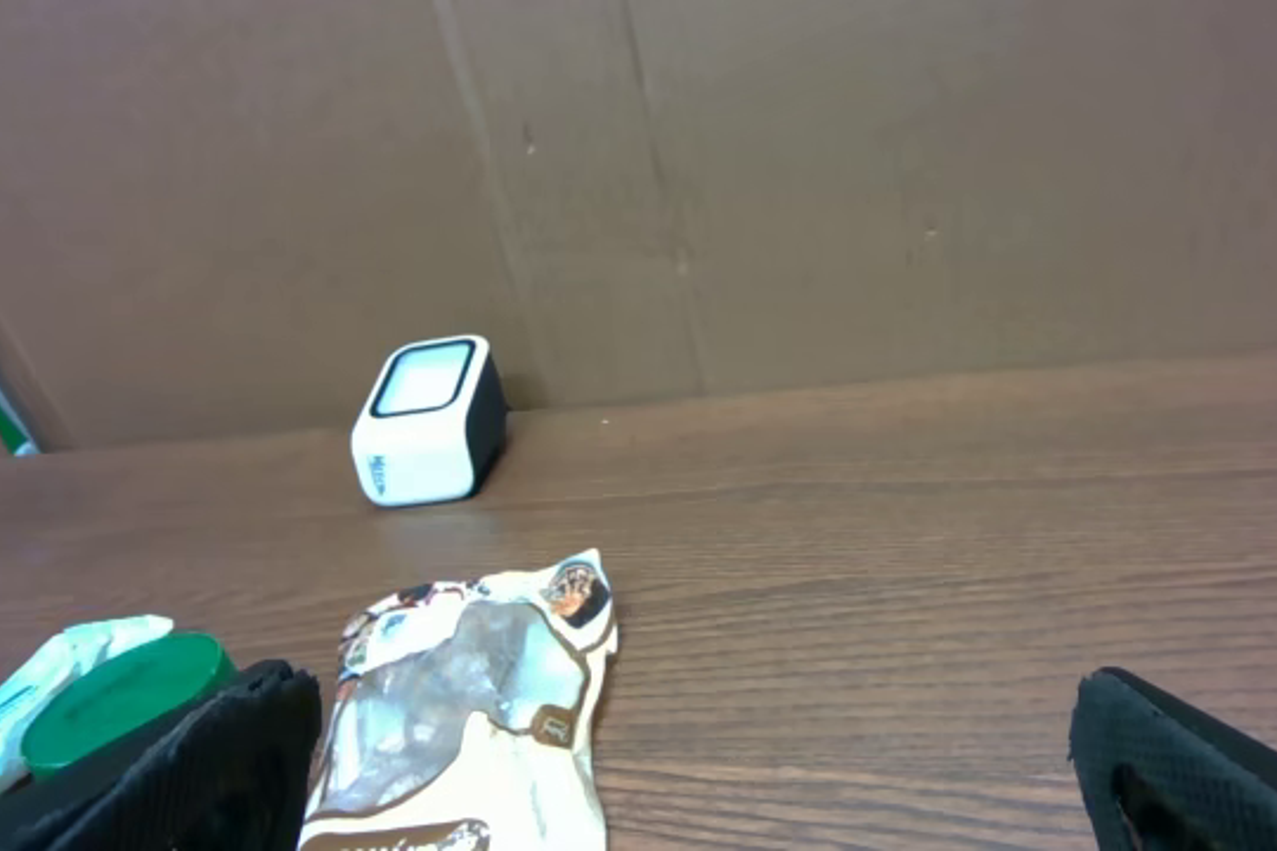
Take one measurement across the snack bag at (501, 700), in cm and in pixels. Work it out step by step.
True size ≈ 12.4 cm
Edge pixels: (336, 700), (597, 700)
Size in pixels = 597 − 336 = 261 px
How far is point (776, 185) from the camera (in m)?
0.565
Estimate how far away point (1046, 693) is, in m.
0.310
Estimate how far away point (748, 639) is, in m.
0.371
